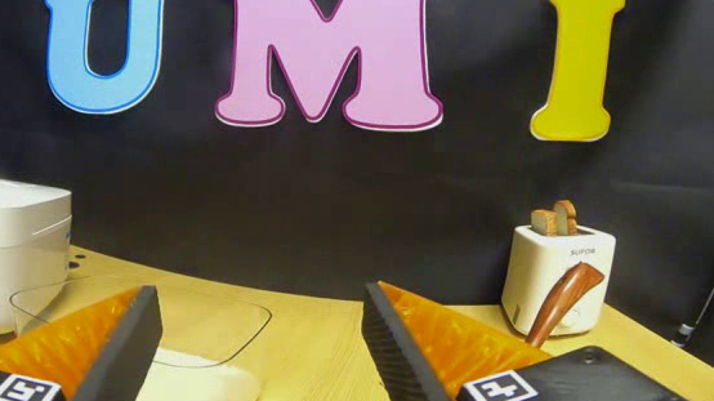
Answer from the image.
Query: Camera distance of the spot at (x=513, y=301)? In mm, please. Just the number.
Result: 601
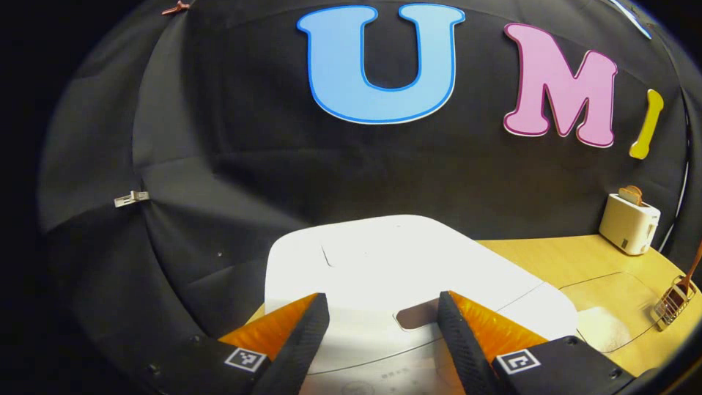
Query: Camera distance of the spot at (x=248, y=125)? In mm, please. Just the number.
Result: 491
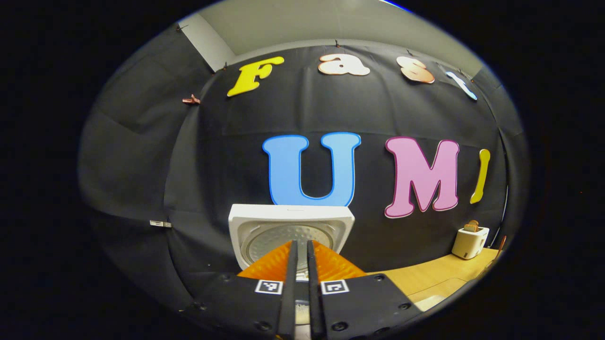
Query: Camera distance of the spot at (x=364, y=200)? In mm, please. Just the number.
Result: 455
